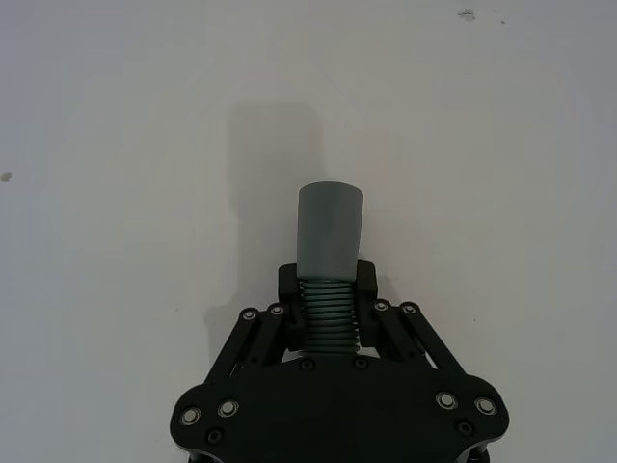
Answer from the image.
the smooth cuff seen at x=331, y=229 z distance from camera: 16.5 cm
sensor-to-surface at x=576, y=214 distance: 19.0 cm
distance the smooth cuff seen at x=331, y=229 to the surface at x=551, y=78: 15.5 cm
the surface at x=356, y=380 distance from the surface at x=251, y=129: 14.0 cm
Distance (the surface at x=576, y=214, the surface at x=462, y=222): 5.9 cm
true distance the surface at x=487, y=317 to the surface at x=594, y=395: 5.8 cm
distance from camera to the surface at x=462, y=222: 19.0 cm
distance to the surface at x=251, y=129 minus distance to the surface at x=356, y=380: 9.1 cm
